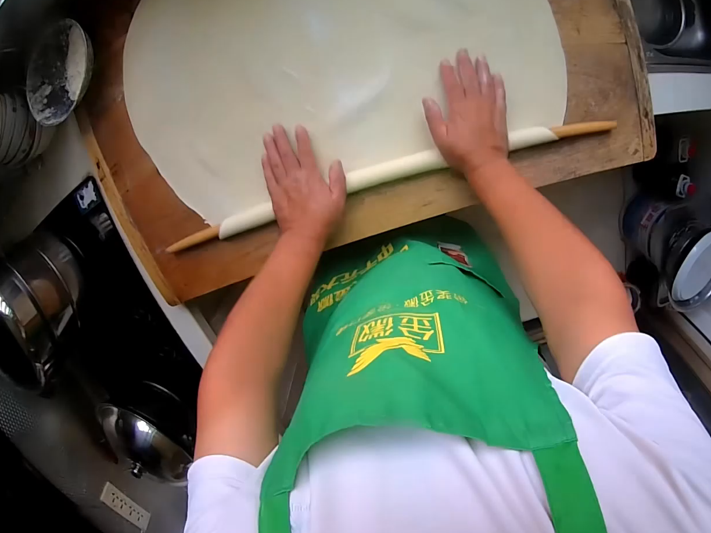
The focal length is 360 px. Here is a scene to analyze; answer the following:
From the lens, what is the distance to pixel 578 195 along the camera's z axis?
4.379ft

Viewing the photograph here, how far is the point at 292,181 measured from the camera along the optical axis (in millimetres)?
489

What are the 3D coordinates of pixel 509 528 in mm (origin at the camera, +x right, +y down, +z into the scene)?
(77, 139, 138)

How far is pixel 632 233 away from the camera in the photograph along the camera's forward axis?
3.968 ft

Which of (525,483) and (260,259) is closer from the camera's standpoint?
(525,483)

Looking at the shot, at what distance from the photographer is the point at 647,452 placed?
0.133 meters

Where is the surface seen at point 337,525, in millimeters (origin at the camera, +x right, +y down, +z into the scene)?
(-16, 154, 174)

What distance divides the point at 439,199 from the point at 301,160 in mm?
218

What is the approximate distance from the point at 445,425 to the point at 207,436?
0.244 metres

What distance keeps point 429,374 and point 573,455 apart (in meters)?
0.118

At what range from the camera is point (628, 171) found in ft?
3.825

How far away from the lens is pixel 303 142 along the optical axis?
491 millimetres

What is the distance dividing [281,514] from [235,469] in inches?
3.06

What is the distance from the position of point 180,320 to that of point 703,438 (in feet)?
2.844

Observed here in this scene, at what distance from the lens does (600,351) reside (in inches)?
8.90

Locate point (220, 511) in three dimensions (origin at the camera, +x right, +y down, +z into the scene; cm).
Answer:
(-10.8, 17.8, 20.8)

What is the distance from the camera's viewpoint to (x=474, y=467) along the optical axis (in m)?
0.180

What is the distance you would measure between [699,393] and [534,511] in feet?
4.837

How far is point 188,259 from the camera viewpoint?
606mm
